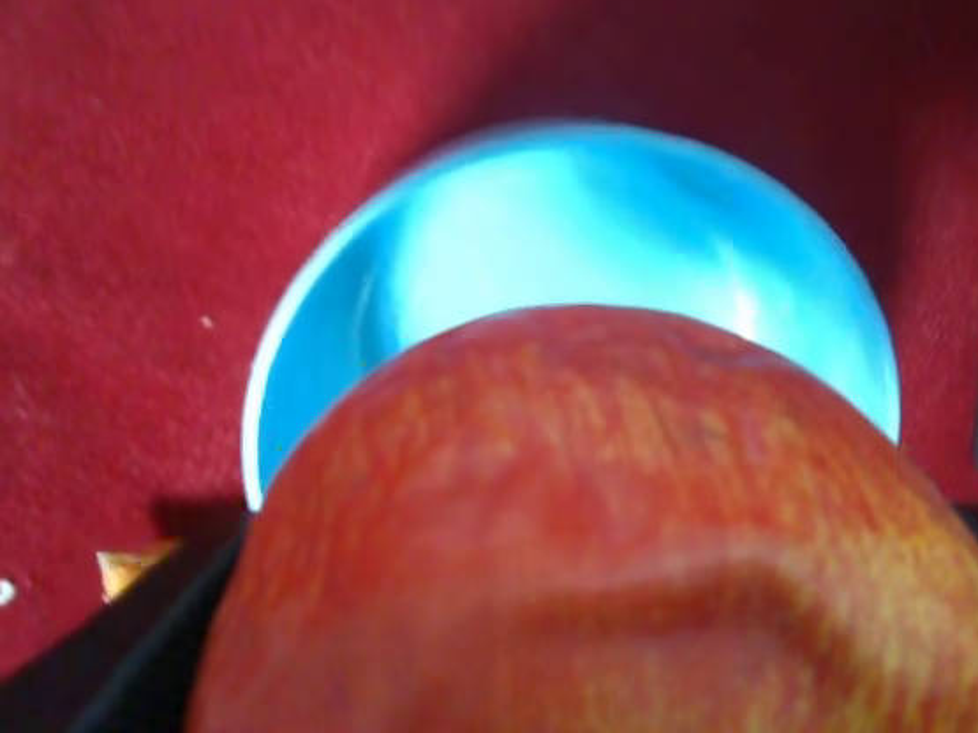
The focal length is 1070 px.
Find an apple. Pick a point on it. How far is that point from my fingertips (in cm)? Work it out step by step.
Where the fingertips would meet: pixel (603, 577), depth ≈ 12.4 cm
Apple: pixel (585, 570), depth ≈ 7.6 cm
Ahead = object depth - fingertip depth = 7.6 - 12.4 = -4.8 cm
Right of the fingertips ≈ -0.3 cm
Down from the fingertips ≈ -1.2 cm
Straight-line distance = √(ahead² + right² + down²) = √((-4.8)² + (-0.3)² + (-1.2)²) = 5.0 cm
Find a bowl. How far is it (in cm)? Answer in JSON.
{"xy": [561, 212], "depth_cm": 21.9}
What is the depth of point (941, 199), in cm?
23.9
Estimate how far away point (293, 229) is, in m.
0.22
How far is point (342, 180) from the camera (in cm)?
22.1
